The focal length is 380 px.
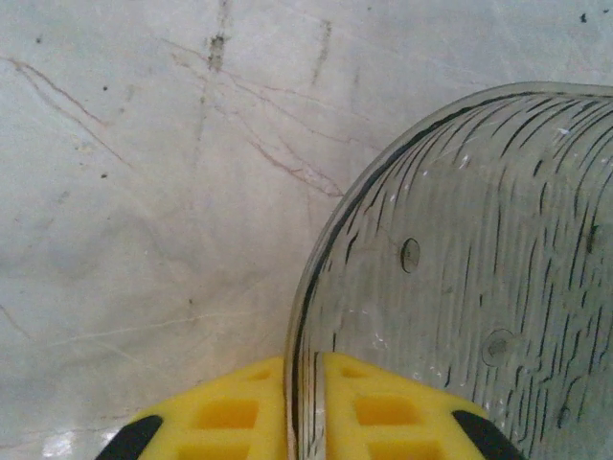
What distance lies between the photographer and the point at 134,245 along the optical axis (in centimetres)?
7.9

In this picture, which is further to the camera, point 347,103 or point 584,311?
point 584,311

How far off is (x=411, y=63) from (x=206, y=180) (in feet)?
0.18

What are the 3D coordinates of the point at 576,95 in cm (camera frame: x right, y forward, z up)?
(7.7, 10.5, 3.8)

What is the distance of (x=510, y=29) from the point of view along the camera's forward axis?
9.4cm

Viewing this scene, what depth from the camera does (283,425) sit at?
0.06m

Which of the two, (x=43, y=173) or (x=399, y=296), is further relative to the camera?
(x=399, y=296)

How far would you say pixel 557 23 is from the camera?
0.10m

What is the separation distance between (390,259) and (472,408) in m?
0.04

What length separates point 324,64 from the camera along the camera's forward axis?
8.3 cm

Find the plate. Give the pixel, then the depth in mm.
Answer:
(459, 288), 105 mm

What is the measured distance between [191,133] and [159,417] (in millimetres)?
54

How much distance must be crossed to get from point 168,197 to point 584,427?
0.16 meters

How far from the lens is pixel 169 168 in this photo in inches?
3.06

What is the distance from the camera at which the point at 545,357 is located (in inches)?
4.80

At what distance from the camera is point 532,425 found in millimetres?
126

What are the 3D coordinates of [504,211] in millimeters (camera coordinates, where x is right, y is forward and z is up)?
(57, 105, 6)
